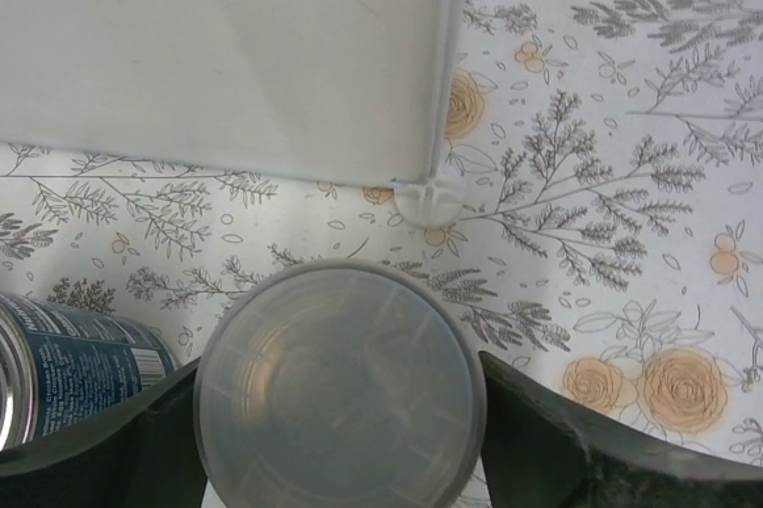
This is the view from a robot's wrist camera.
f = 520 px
Verify: TCP axis passes within 50 mm of the blue-labelled can. (yes/no)

No

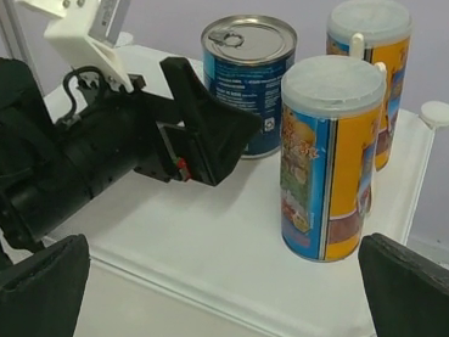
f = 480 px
Verify: TCP axis passes within 40 mm of the soup can at (x=332, y=93). (yes/no)

No

